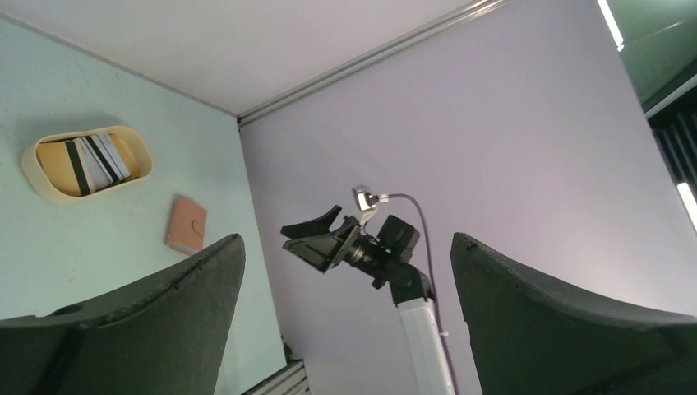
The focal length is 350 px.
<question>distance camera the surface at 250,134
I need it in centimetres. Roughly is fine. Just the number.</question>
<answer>109</answer>
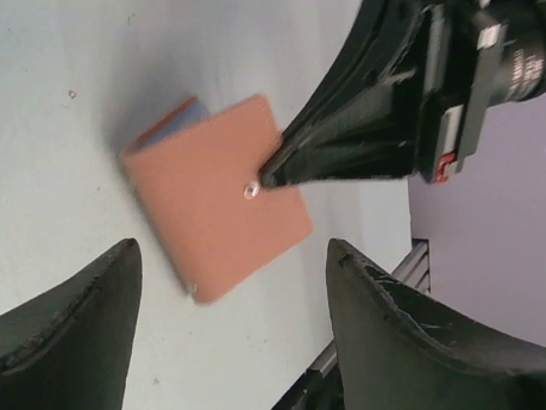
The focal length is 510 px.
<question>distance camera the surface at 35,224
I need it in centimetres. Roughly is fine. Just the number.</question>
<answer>22</answer>
